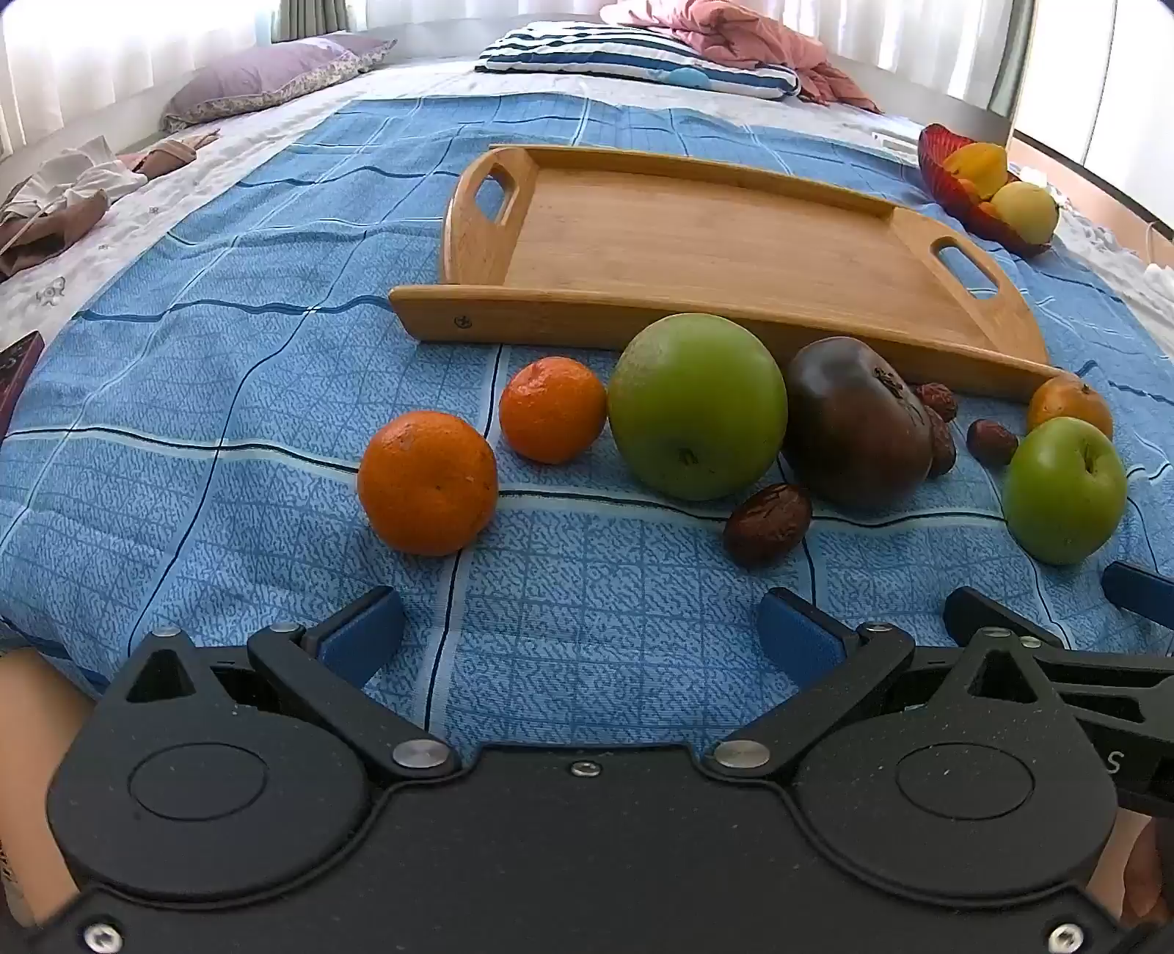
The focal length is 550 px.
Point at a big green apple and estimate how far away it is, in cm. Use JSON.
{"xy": [698, 406], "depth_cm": 15.6}
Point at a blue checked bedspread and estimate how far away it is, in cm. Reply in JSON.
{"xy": [219, 412], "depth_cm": 19.2}
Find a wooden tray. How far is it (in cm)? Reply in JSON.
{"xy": [704, 242], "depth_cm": 31.5}
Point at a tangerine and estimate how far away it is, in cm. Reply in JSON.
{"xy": [428, 480], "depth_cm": 14.5}
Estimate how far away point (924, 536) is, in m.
0.17
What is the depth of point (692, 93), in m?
0.87
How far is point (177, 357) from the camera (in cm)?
21.6
